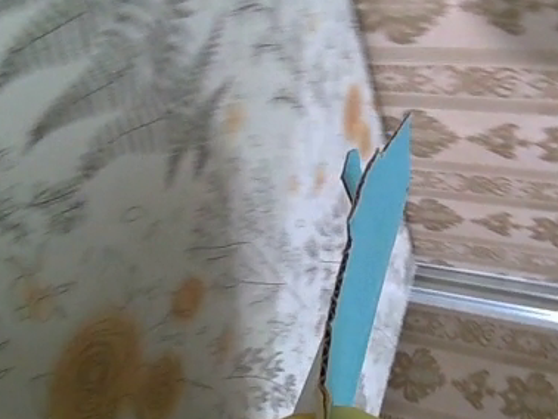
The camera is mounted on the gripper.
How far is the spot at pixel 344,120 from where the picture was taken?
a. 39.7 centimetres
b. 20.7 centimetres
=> a. 39.7 centimetres
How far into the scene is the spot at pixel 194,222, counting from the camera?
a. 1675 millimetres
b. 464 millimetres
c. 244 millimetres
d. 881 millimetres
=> c. 244 millimetres
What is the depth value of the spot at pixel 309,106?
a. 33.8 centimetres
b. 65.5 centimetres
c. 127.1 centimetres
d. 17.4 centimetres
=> a. 33.8 centimetres
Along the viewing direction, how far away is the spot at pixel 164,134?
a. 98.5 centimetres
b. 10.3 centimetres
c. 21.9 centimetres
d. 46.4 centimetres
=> c. 21.9 centimetres
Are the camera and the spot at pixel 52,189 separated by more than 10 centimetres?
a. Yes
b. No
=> a. Yes
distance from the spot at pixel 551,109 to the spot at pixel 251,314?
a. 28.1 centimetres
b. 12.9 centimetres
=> a. 28.1 centimetres
